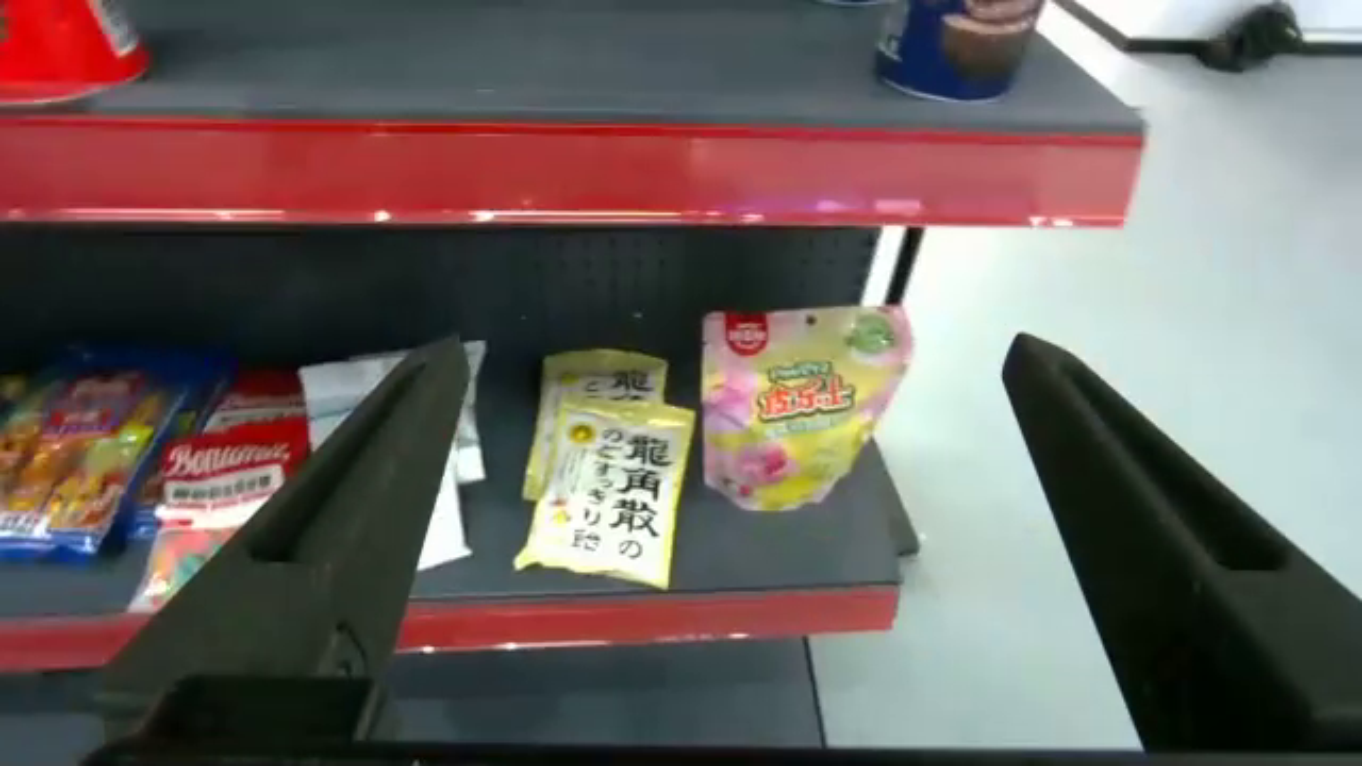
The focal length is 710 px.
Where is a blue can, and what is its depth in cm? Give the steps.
Position in the image: (952, 41)
Opposite edges: (877, 51), (1024, 51)
Size in pixels = 1024 - 877 = 147 px
Actual size ≈ 6.2 cm
Distance from the camera = focal length * actual size / size in pixels = 710 * 6.2 / 147 = 29.9 cm
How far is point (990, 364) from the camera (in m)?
1.584
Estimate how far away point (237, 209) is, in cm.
28.0
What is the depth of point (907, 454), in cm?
141.0
